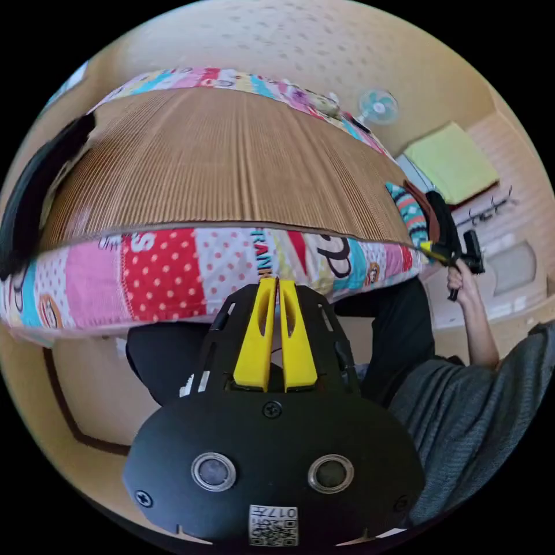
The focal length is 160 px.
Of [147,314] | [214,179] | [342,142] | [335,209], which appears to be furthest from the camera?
[342,142]

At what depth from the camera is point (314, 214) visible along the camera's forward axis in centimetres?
34.2

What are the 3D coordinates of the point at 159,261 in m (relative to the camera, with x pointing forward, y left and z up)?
(0.198, 0.173, 0.031)

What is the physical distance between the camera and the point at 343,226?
37.3 cm

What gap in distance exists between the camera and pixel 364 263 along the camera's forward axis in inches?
14.54

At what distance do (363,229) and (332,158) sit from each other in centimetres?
33.6

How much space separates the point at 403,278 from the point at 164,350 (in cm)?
70.3

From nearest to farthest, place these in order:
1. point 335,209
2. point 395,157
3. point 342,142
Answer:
point 335,209 → point 342,142 → point 395,157

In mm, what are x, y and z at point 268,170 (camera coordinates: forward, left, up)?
(330, 25, 266)

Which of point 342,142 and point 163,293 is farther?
point 342,142

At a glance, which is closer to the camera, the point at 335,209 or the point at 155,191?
the point at 155,191

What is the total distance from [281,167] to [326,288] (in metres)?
0.32

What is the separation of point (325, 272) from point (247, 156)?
330mm

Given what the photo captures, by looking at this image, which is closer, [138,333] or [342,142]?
[138,333]

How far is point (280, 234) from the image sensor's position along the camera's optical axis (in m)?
0.28

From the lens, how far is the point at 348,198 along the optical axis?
43.3cm

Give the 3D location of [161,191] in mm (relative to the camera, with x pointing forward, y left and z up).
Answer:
(219, 212, 165)

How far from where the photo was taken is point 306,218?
0.33 m

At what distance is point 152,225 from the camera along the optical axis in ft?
0.66

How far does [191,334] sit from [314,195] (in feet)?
1.32

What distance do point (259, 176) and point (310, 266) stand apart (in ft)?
0.74

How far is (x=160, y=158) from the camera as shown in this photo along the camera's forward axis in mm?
231

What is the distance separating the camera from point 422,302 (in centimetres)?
48.2
